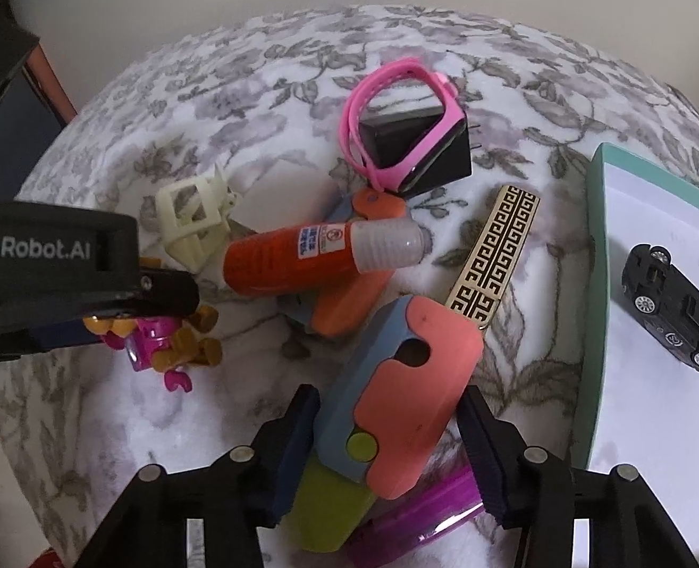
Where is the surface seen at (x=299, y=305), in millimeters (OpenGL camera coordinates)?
(-20, -8, -130)

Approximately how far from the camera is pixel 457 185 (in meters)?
0.169

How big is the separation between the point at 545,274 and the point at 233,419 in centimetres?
16.2

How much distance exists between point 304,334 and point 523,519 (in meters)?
0.115

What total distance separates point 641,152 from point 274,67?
0.338 m

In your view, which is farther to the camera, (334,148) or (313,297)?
(334,148)

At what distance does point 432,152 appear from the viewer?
127 mm

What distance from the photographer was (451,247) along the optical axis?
0.153m

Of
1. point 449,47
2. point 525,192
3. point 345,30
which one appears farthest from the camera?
point 345,30

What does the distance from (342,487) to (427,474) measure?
0.035 meters

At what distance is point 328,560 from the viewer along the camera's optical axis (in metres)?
0.099

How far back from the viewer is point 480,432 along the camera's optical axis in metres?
0.084

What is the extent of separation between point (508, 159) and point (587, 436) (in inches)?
6.24

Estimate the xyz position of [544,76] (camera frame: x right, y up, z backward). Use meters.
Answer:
(0.166, 0.191, -0.211)

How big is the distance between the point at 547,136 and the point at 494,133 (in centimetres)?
3.9

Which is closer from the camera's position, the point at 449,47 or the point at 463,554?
the point at 463,554

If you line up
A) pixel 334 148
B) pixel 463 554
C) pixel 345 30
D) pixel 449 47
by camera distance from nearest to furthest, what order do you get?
pixel 463 554 < pixel 334 148 < pixel 449 47 < pixel 345 30

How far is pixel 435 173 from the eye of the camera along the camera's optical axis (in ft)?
0.495

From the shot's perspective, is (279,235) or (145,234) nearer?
(279,235)

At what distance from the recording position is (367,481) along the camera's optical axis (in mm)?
94

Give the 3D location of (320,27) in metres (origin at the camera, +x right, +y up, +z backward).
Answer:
(-0.047, 0.329, -0.324)

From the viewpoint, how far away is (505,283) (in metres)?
0.124

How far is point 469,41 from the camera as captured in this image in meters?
0.254
